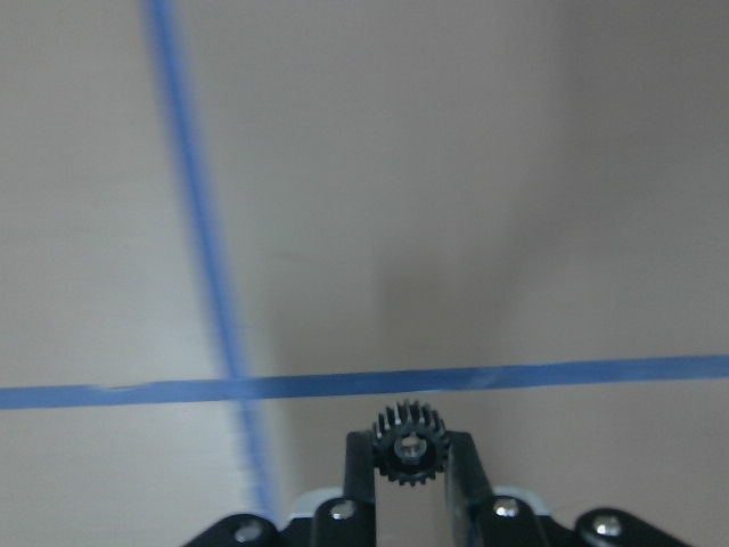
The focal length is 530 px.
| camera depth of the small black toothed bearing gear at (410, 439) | 0.149 m |
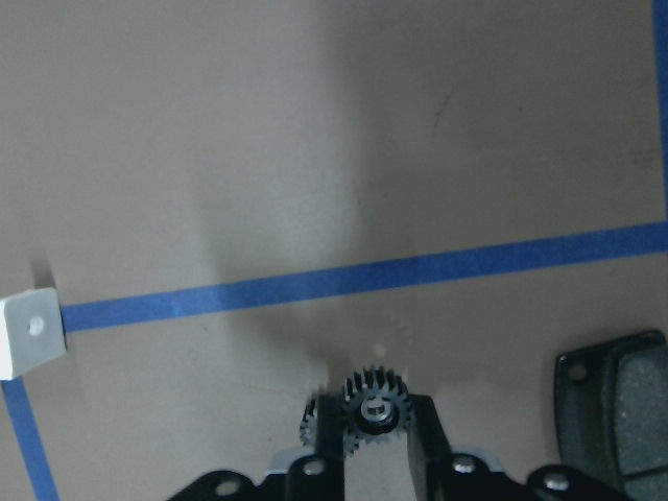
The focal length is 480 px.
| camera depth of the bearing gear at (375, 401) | 0.149 m |
